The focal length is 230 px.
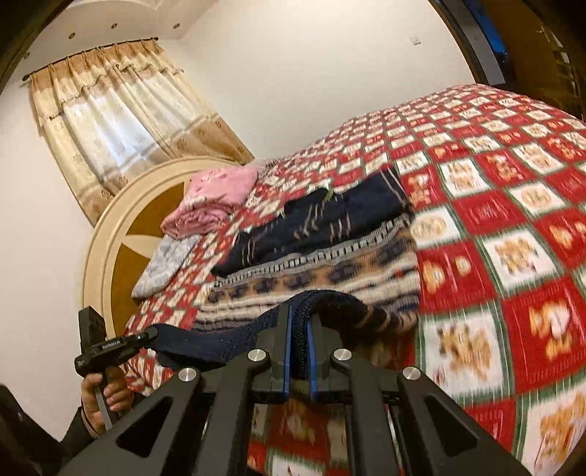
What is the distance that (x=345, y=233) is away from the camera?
38.7 centimetres

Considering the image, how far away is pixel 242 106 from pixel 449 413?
2413mm

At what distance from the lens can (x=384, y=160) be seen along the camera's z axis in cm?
53.4

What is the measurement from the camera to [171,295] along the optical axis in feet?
2.41

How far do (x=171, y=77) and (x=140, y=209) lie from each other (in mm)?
1352

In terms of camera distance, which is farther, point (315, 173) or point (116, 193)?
point (116, 193)

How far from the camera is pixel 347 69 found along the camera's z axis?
4.986ft

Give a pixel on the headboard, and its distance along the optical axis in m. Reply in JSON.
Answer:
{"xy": [121, 234], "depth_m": 0.968}

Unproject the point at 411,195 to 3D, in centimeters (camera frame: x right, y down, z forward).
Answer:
(21.7, -10.5, 36.9)

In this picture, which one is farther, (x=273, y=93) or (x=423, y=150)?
(x=273, y=93)

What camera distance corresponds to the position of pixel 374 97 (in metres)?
1.64

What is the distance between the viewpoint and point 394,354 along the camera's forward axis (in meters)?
0.19

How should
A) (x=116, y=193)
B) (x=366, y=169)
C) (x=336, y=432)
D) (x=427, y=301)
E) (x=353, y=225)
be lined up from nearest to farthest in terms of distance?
(x=336, y=432), (x=427, y=301), (x=353, y=225), (x=366, y=169), (x=116, y=193)

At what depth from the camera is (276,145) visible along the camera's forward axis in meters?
2.02

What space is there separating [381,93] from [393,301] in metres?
2.16

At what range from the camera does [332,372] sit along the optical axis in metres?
0.07

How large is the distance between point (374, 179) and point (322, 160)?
51.3cm

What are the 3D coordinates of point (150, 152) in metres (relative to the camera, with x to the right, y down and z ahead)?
(-1.009, -0.699, 1.225)
